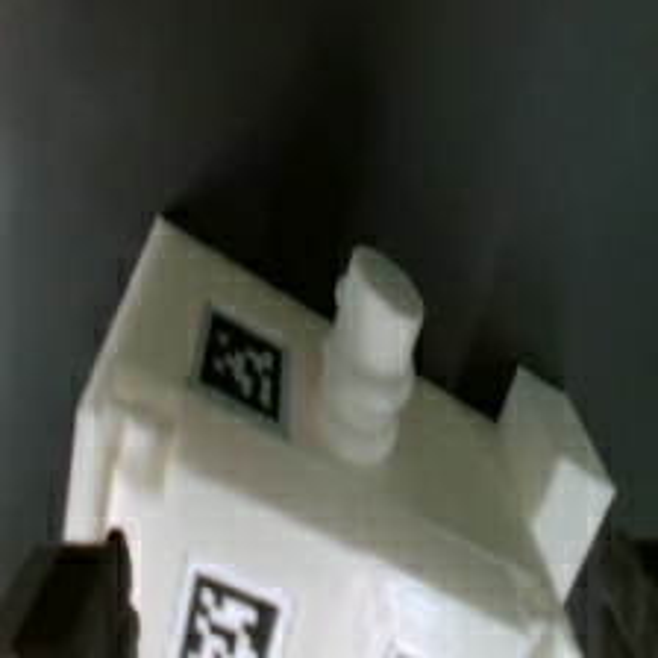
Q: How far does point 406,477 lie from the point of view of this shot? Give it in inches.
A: I'd say 4.8 inches.
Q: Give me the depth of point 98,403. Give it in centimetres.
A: Around 9.4 centimetres.
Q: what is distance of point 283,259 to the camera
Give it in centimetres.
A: Estimated at 14.5 centimetres.
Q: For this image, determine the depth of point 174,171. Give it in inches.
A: Somewhere near 5.4 inches.
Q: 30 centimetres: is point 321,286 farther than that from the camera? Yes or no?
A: No
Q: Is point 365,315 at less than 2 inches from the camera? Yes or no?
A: No
